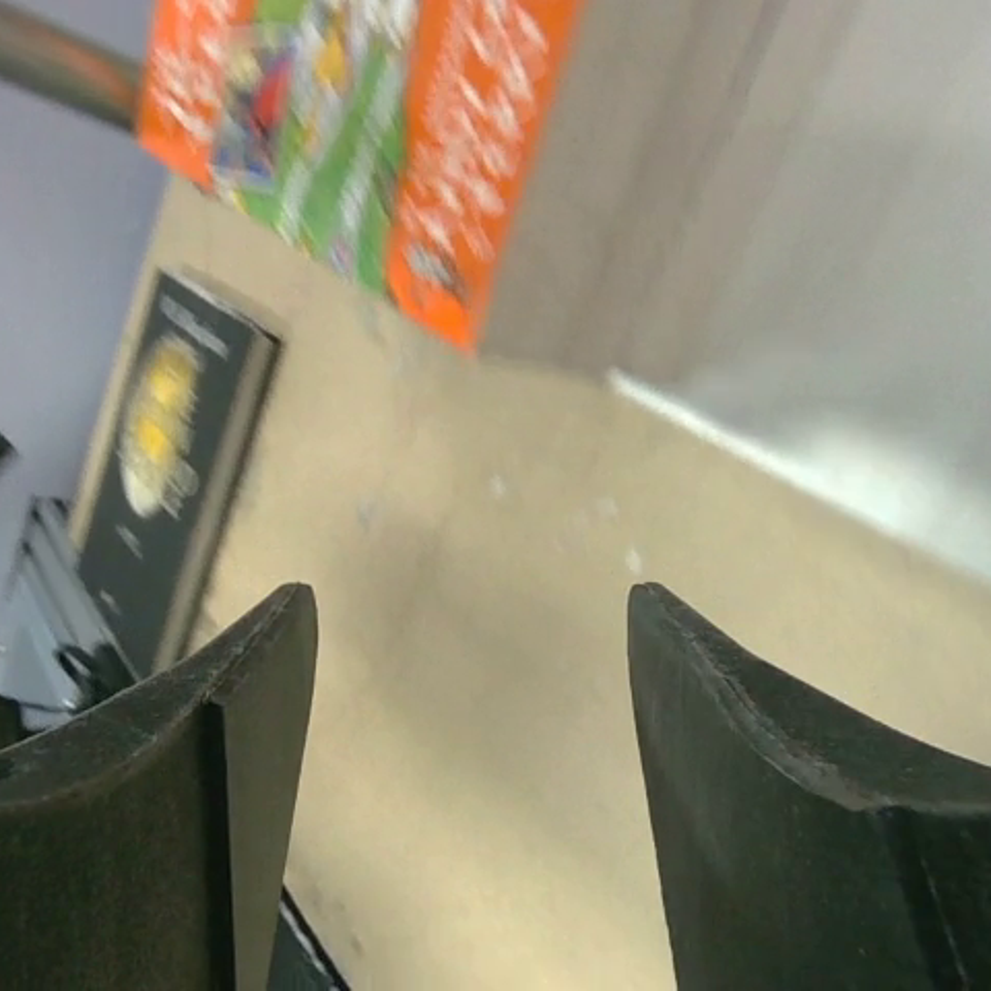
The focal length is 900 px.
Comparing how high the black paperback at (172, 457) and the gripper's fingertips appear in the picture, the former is higher.
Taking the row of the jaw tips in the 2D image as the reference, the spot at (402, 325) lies above it.
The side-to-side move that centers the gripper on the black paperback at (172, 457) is 18.0 centimeters to the left.
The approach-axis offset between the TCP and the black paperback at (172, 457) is 27.2 centimeters.
